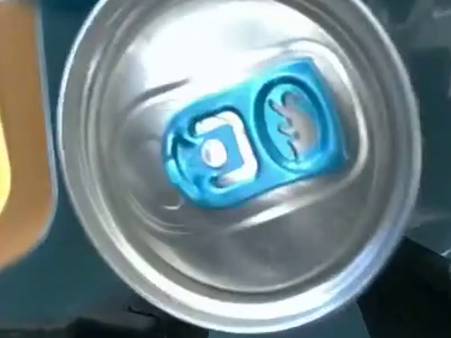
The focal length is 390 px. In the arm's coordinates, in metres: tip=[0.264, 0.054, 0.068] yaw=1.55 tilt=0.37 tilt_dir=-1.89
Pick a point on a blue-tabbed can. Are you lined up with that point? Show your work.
Blue-tabbed can: at (238, 149)
Spot straight below the gripper: (332, 176)
Error right in the image ≈ 0.002 m
Error up in the image ≈ 0.032 m
Image right, in the arm's axes = (cos(yaw), sin(yaw)) = (cos(1.55), sin(1.55)) = (0.021, 1.000)
Image up, in the arm's axes = (-sin(yaw), cos(yaw)) = (-1.000, 0.021)
Move = error right · image right + error up · image up = 0.002 · (0.021, 1.000) + 0.032 · (-1.000, 0.021) = (-0.032, 0.003) m
New position = tip + move = (0.264, 0.054) + (-0.032, 0.003) = (0.232, 0.057) m
Distance to move = √((-0.032)² + 0.003²) = 0.032 m
Lined up (within 0.02 m)? 0.032 ≥ 0.02, so no
